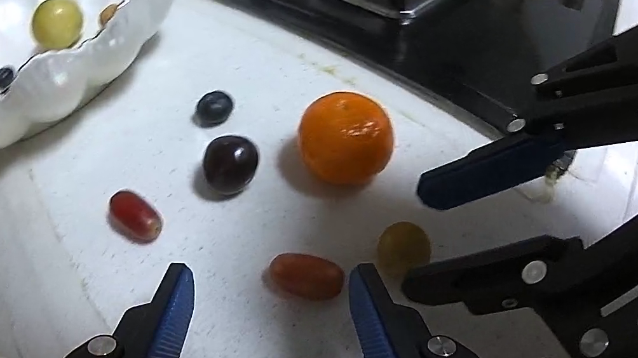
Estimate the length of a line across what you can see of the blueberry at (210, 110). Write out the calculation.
Real size ≈ 2.3 cm
Opposite edges: (199, 123), (227, 94)
Size in pixels = √((227 − 199)² + (123 − 94)²) = 40 px
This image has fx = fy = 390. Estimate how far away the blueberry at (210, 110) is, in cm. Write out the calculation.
Distance from the camera = focal length × real size ÷ size in pixels = 390 × 2.3 ÷ 40 = 22.4 cm
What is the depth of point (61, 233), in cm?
18.6
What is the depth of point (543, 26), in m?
0.256
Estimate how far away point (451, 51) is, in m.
0.238
